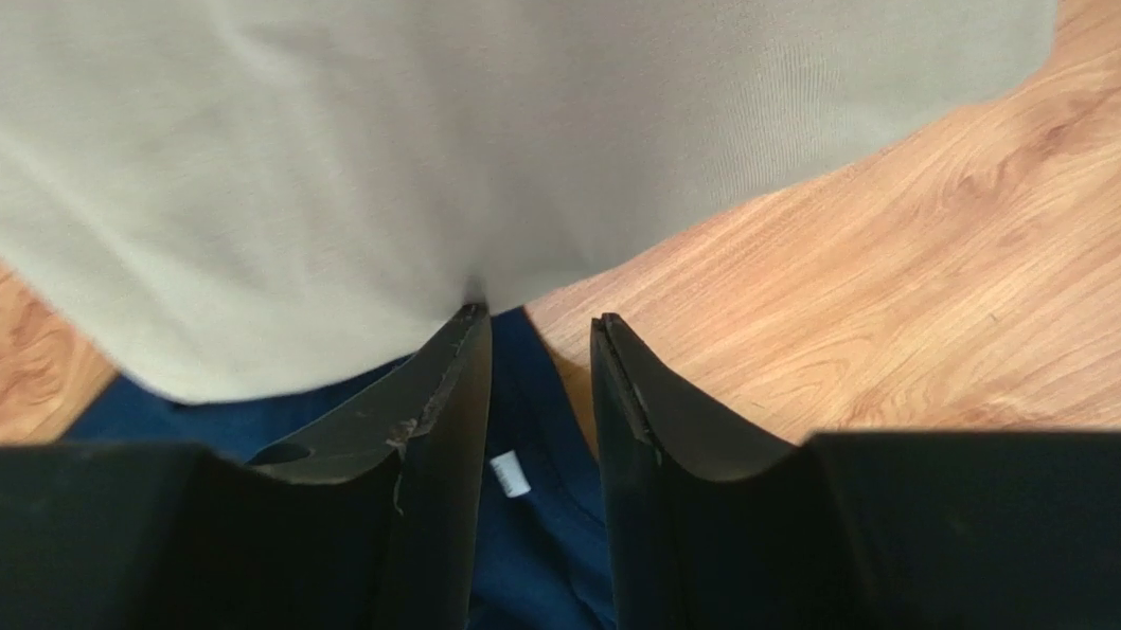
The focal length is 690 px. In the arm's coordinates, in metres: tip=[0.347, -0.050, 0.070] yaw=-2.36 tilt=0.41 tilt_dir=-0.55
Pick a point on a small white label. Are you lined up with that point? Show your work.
Small white label: pixel (509, 474)
Where the gripper would land: (561, 211)
Error right in the image ≈ -0.017 m
Error up in the image ≈ -0.100 m
Image right, in the arm's axes = (cos(yaw), sin(yaw)) = (cos(-2.36), sin(-2.36)) = (-0.710, -0.704)
Image up, in the arm's axes = (-sin(yaw), cos(yaw)) = (0.704, -0.710)
Move = error right · image right + error up · image up = -0.017 · (-0.710, -0.704) + (-0.100) · (0.704, -0.710) = (-0.058, 0.083) m
Target = tip + move = (0.347, -0.050) + (-0.058, 0.083) = (0.289, 0.033) m
Length of the move = √((-0.058)² + 0.083²) = 0.101 m
Lined up (within 0.02 m)? 0.101 ≥ 0.02, so no
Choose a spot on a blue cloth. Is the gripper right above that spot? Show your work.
Blue cloth: pixel (549, 535)
Where the gripper would land: (561, 211)
Error right in the image ≈ -0.004 m
Error up in the image ≈ -0.132 m
Image right, in the arm's axes = (cos(yaw), sin(yaw)) = (cos(-2.36), sin(-2.36)) = (-0.710, -0.704)
Image up, in the arm's axes = (-sin(yaw), cos(yaw)) = (0.704, -0.710)
Move = error right · image right + error up · image up = -0.004 · (-0.710, -0.704) + (-0.132) · (0.704, -0.710) = (-0.090, 0.097) m
Target = tip + move = (0.347, -0.050) + (-0.090, 0.097) = (0.257, 0.047) m
Length of the move = √((-0.090)² + 0.097²) = 0.132 m
Lined up (within 0.02 m)? 0.132 ≥ 0.02, so no
